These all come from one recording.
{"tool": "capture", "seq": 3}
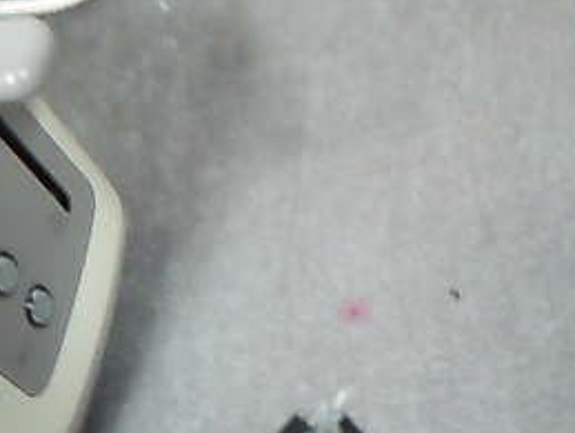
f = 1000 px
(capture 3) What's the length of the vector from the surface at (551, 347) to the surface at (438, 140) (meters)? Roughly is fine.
0.10

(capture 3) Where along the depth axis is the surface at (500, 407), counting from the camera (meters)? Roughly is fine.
0.32

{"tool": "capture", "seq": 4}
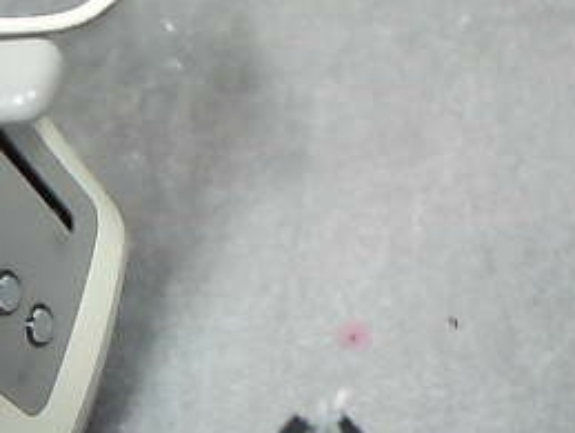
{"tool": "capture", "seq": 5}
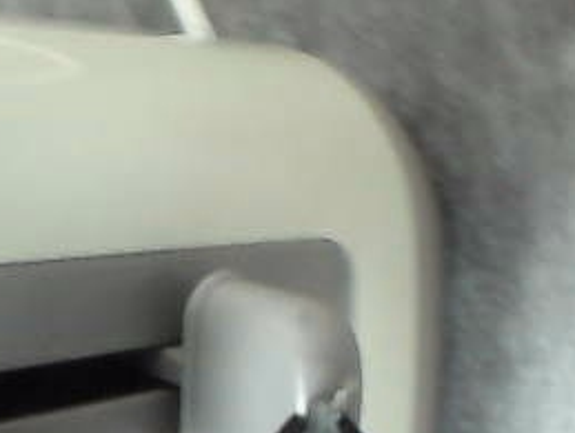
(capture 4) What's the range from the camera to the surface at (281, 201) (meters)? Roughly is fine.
0.40

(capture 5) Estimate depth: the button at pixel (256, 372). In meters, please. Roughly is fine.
0.14

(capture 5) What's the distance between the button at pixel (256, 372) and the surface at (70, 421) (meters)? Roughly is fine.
0.03

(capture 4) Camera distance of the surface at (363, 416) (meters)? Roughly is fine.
0.34

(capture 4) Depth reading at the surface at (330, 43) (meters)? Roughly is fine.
0.45

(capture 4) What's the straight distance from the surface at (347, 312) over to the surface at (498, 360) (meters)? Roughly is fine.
0.06

